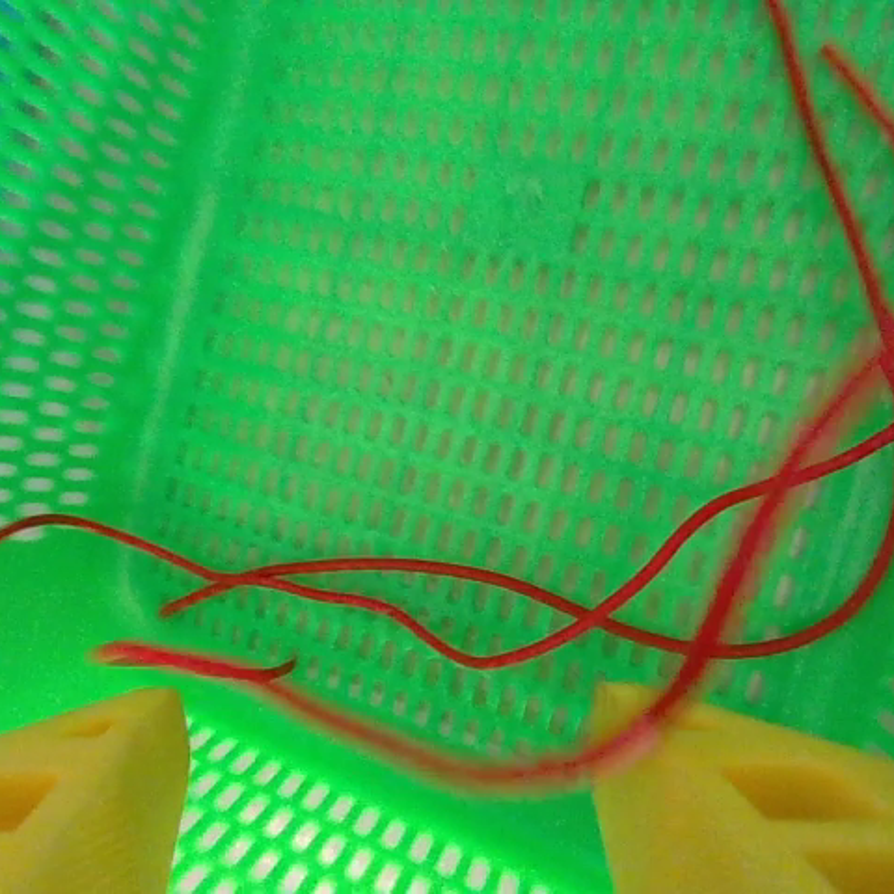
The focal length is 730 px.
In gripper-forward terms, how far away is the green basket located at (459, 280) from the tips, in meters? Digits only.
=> 0.126
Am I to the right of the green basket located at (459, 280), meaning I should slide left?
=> No.
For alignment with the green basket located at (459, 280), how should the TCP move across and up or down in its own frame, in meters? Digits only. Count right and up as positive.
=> (0.021, 0.027)
